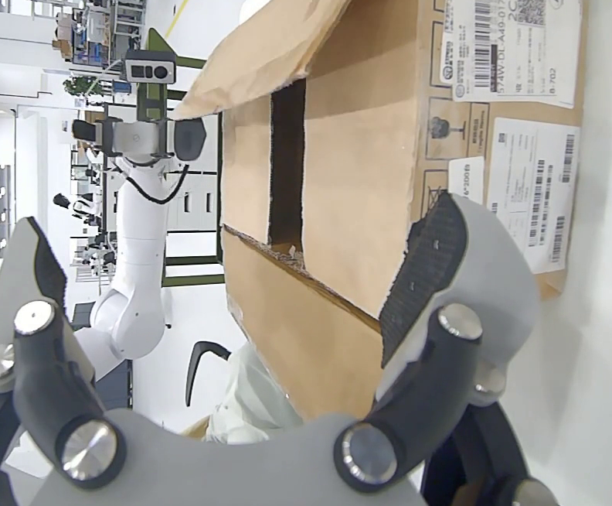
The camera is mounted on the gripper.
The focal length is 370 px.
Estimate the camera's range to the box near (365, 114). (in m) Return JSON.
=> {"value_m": 0.224}
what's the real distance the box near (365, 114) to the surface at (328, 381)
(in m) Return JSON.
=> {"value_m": 0.189}
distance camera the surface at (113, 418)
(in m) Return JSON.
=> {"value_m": 0.063}
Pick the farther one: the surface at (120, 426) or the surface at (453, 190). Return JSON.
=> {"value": "surface at (453, 190)"}
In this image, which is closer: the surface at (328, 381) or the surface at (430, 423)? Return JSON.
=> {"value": "surface at (430, 423)"}
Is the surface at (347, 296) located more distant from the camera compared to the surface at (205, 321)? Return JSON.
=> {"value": false}
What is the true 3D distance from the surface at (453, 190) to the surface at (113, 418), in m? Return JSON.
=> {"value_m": 0.200}
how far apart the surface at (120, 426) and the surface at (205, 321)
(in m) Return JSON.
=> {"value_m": 3.234}
